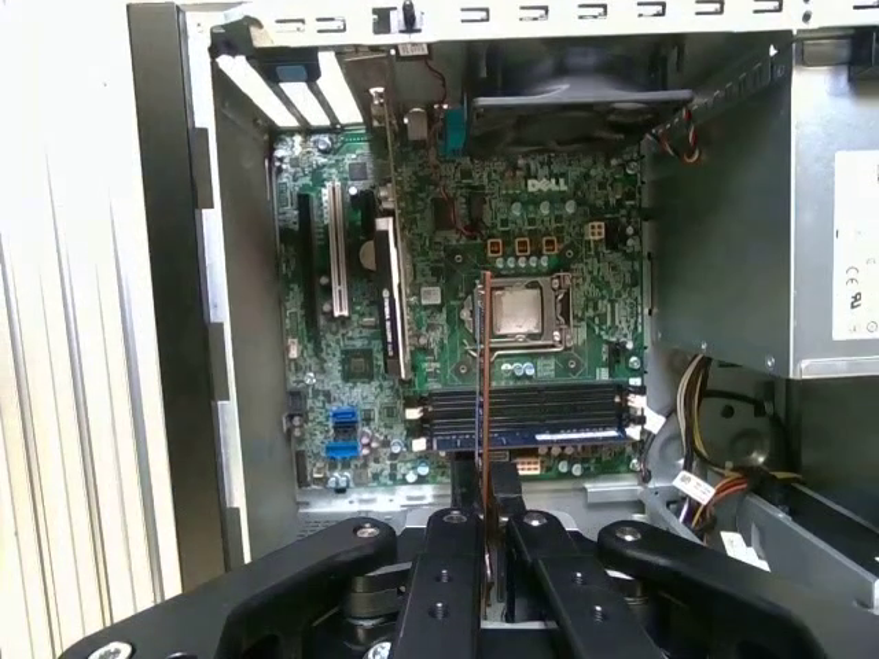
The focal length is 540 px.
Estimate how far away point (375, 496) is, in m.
0.393
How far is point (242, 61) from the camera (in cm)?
24.9
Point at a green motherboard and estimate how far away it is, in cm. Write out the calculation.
Position in the image: (551, 223)
Edges: (284, 310), (641, 299)
Span in pixels = sqrt((641 - 284)^2 + (310 - 299)^2) = 357 px
True span: about 24.4 cm
Distance from the camera = focal length * true span / span in pixels = 540 * 24.4 / 357 = 36.9 cm
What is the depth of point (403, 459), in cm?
37.9
